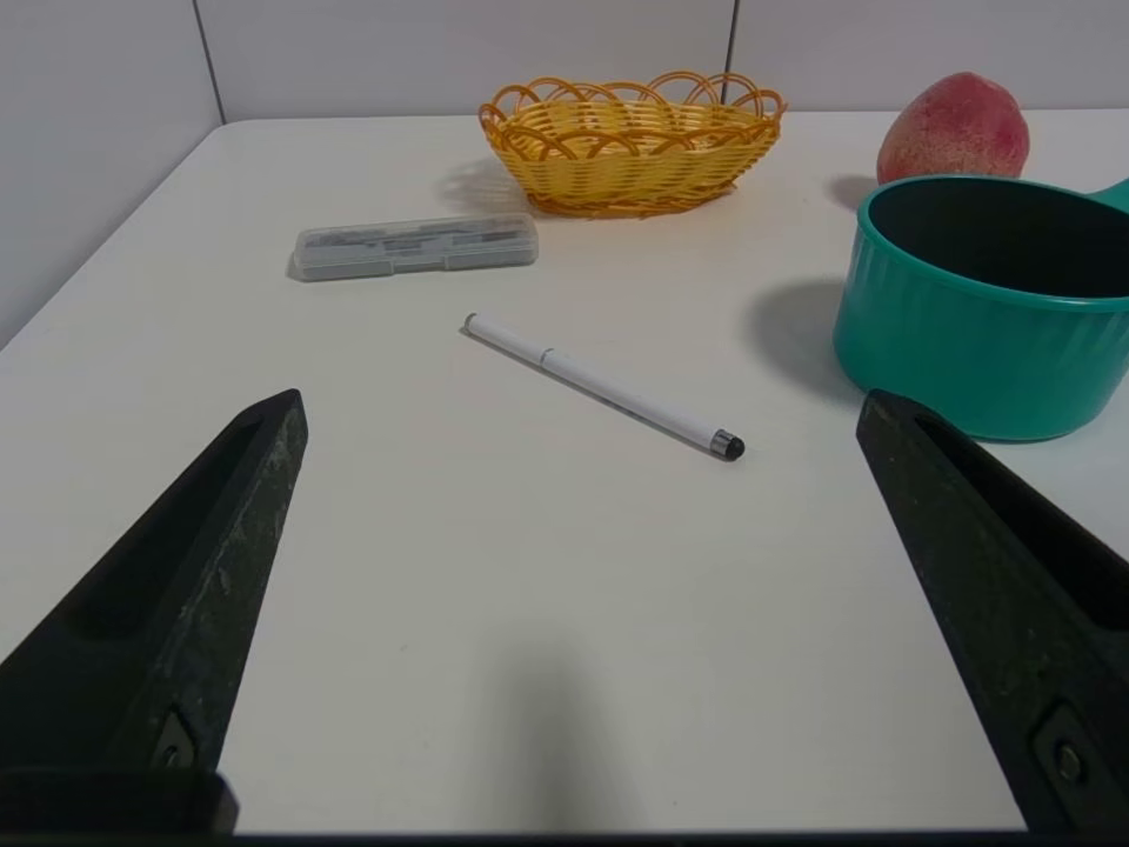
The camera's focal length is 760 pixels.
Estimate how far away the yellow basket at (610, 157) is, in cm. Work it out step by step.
True size ≈ 16.3 cm
Opposite edges: (495, 152), (778, 137)
Size in the image = sqrt((778 - 495)^2 + (152 - 137)^2) = 283 px
Distance = focal length * true size / size in the image = 760 * 16.3 / 283 = 43.8 cm
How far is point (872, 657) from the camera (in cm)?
21.6
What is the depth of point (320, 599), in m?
0.236
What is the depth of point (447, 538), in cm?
25.4
